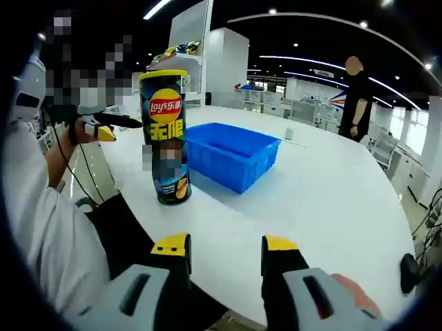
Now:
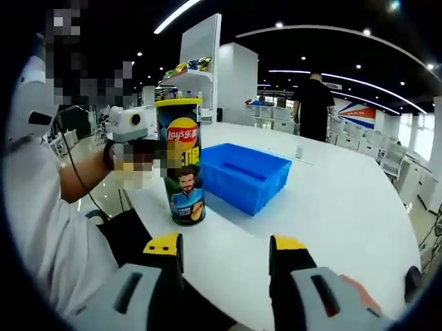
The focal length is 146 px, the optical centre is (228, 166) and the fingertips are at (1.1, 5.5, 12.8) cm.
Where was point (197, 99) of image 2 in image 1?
[182, 71]
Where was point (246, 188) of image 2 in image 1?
[233, 165]
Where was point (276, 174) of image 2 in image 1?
[264, 151]
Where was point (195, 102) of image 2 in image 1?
[179, 73]
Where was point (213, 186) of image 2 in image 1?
[198, 164]
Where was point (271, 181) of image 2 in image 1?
[259, 158]
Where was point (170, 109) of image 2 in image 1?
[153, 81]
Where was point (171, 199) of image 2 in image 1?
[155, 177]
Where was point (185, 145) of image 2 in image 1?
[168, 117]
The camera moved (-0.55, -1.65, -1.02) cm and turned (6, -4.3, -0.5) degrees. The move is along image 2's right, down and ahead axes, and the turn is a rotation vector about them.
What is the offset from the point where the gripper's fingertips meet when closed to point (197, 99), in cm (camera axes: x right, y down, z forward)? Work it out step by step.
In image 1: (182, 71)
Lens distortion: too large to triangulate
Estimated depth ≈ 16.9 cm
Right of the camera ≈ -3.9 cm
Down from the camera ≈ -8.5 cm
Offset = (right, down, depth) - fingertips = (-3.9, -8.5, 16.9) - (1.1, 5.5, 12.8) = (-5.0, -14.0, 4.1) cm
Between the fingers? no
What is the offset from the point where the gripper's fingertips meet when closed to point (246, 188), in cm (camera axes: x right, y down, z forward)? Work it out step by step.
In image 1: (233, 165)
Lens distortion: small
Without the rotation = (233, 165) rotated by (-6, 4.3, 0.5) degrees = (244, 180)
Disparity in y = 180 - 188 = -8 px, too small to triangulate
Estimated depth ≈ 25.3 cm
Right of the camera ≈ 3.3 cm
Down from the camera ≈ 4.0 cm
Offset = (right, down, depth) - fingertips = (3.3, 4.0, 25.3) - (1.1, 5.5, 12.8) = (2.2, -1.5, 12.5) cm
Between the fingers? no
